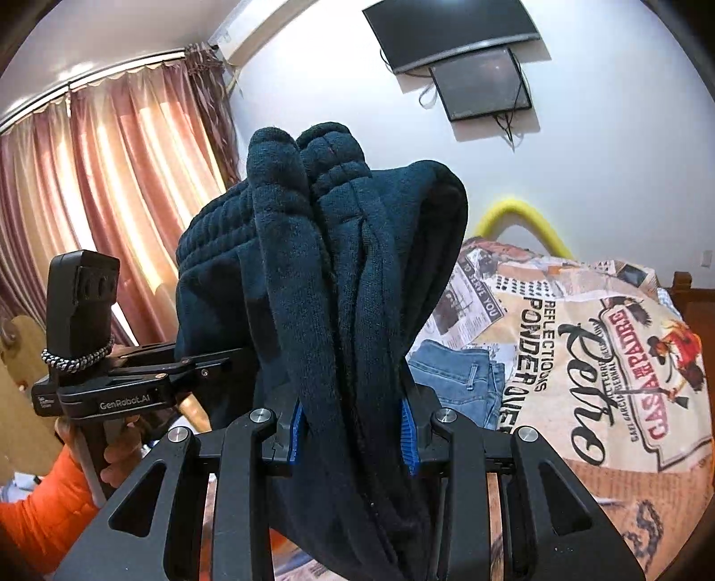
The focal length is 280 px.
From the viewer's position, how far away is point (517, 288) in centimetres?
48.8

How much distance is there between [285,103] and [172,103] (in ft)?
2.815

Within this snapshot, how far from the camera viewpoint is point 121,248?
44.16 inches

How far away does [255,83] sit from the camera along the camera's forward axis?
1.462 meters

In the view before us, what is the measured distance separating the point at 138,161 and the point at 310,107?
1.137 m

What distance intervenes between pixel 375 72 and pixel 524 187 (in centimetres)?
93.6

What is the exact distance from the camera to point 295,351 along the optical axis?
3.33 inches

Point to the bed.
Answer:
(603, 357)

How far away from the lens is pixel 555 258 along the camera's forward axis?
0.494 m

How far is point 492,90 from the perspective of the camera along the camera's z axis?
0.789m

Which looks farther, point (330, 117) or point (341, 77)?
point (330, 117)

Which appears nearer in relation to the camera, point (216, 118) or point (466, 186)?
point (466, 186)

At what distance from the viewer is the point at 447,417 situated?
73mm

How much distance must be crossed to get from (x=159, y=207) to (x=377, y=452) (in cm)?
179.8

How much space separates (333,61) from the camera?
3.692 feet

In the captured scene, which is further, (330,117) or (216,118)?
(216,118)

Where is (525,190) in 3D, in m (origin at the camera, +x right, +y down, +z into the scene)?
(0.822, -0.494, 1.029)

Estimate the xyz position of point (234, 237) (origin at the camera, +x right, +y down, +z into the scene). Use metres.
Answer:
(-0.057, -0.030, 0.127)
